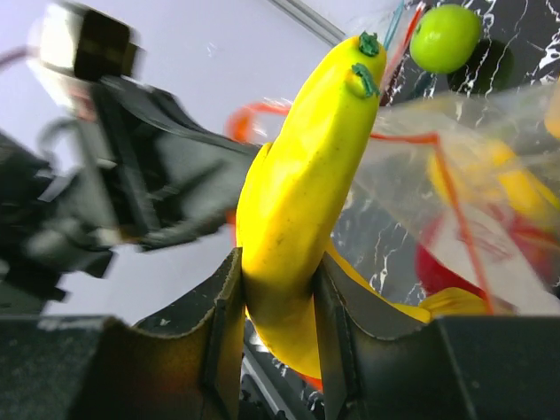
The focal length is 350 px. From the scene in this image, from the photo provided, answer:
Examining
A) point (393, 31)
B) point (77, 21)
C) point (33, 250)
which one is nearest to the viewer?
point (77, 21)

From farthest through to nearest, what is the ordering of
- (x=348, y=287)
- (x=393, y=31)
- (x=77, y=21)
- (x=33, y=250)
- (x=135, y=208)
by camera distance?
(x=393, y=31) > (x=33, y=250) > (x=77, y=21) > (x=135, y=208) > (x=348, y=287)

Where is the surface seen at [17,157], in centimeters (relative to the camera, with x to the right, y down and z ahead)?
(-17.2, -3.4, 22.7)

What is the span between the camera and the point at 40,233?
0.232 m

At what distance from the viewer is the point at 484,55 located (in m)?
0.426

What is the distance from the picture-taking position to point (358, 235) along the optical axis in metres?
0.501

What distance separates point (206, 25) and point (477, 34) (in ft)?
1.753

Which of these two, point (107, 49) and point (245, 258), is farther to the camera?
point (107, 49)

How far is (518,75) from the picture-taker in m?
0.370

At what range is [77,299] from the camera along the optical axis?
2.245ft

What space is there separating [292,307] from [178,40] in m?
0.740

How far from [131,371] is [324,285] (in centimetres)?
7.7

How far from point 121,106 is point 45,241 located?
4.39 inches

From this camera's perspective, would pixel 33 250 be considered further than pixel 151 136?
Yes

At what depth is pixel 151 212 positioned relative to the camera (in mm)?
185

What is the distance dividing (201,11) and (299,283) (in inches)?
30.43

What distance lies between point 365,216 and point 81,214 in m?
0.383

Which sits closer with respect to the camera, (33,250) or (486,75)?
(33,250)

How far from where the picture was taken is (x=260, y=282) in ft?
0.351

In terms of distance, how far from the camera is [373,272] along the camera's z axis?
0.443 meters

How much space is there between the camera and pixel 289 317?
11.8cm

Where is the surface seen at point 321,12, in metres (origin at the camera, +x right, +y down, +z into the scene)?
(0.095, -0.454, 0.796)

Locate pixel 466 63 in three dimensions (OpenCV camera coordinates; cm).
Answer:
(24.4, -19.2, 44.9)
